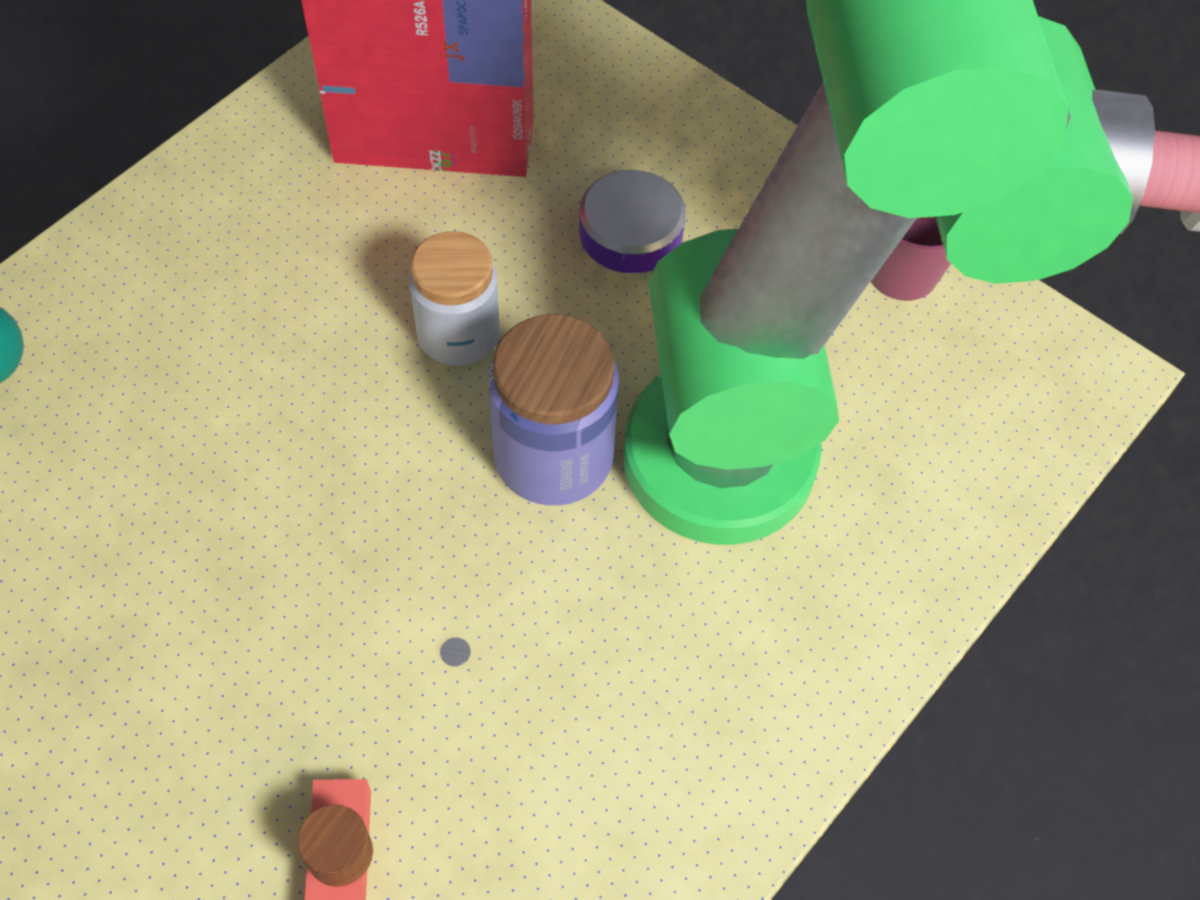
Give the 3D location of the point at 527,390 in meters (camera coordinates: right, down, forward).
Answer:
(-0.048, -0.039, 0.974)

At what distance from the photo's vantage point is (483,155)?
1.21 metres

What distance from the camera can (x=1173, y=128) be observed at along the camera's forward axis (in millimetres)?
2109

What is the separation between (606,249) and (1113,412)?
0.41m

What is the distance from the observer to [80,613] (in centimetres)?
102.6

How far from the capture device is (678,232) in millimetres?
1165

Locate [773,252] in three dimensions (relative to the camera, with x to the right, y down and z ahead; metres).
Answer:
(0.099, -0.113, 0.839)

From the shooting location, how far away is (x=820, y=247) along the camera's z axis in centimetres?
81.7

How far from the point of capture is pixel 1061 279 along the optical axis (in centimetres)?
197.0

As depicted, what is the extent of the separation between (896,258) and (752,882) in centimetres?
47.7

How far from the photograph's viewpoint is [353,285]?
46.07 inches

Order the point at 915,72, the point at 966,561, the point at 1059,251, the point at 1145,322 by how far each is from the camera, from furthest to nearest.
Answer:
the point at 1145,322
the point at 966,561
the point at 1059,251
the point at 915,72

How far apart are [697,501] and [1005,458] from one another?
24.7 cm

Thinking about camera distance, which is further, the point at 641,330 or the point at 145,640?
the point at 641,330

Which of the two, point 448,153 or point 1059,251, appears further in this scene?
point 448,153

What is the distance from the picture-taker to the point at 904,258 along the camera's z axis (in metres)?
1.12

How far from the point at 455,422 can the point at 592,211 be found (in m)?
0.21
